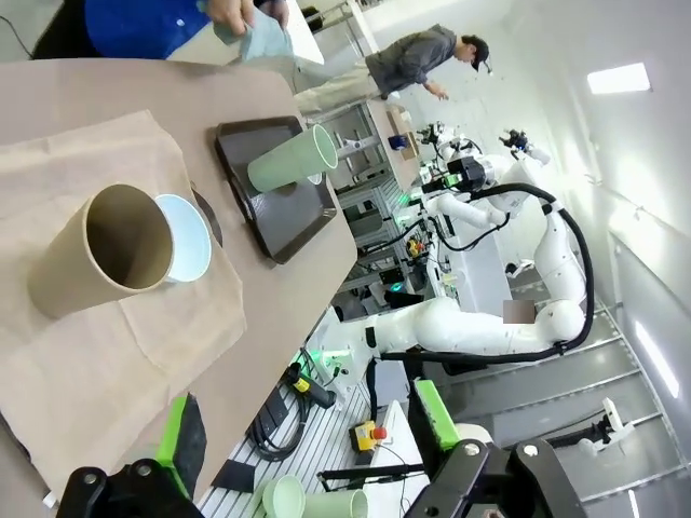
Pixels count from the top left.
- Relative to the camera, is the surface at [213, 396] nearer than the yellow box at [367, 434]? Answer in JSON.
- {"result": true}
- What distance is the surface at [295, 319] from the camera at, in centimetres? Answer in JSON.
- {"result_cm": 76.1}
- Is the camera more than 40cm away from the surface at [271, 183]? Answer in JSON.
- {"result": true}
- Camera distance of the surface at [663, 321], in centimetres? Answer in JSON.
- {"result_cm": 231.6}
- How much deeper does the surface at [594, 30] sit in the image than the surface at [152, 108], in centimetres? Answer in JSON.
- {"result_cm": 162.6}
